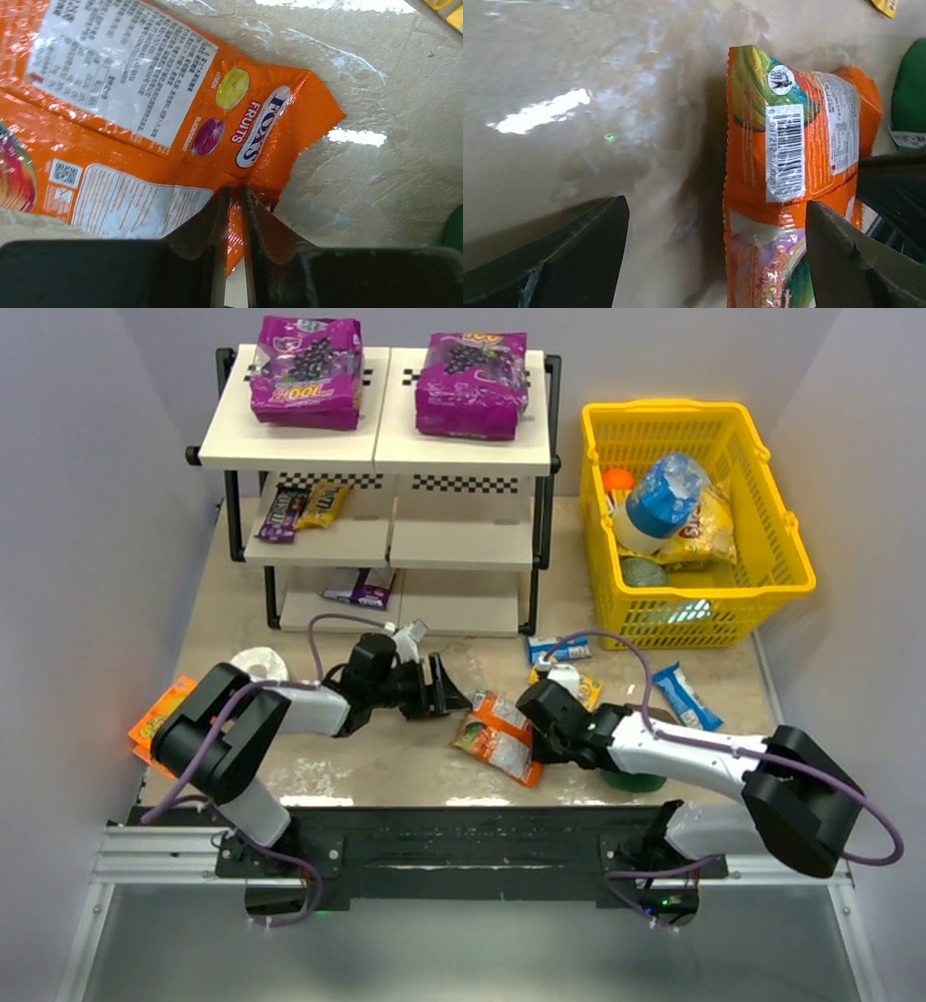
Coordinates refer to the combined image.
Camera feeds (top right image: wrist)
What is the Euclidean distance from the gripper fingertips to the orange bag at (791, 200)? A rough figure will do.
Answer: 0.03 meters
